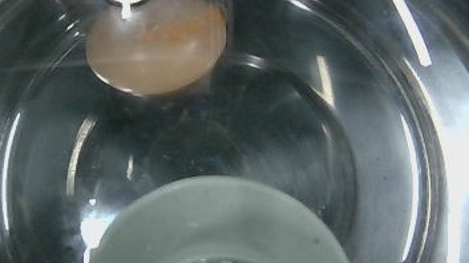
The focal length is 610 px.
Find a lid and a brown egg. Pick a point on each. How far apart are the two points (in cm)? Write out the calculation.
Lid: pixel (286, 31), depth: about 24.3 cm
Brown egg: pixel (156, 47), depth: about 24.3 cm
Gap in the image plane: about 5.2 cm
Depth gap = 24.3 - 24.3 = 0.0 cm
Distance = sqrt(gap in the image plane^2 + depth gap^2) = sqrt(5.2^2 + 0.0^2) = 5.2 cm
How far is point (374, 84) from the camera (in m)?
0.243
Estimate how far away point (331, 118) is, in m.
0.254
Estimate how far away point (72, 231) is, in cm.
25.8
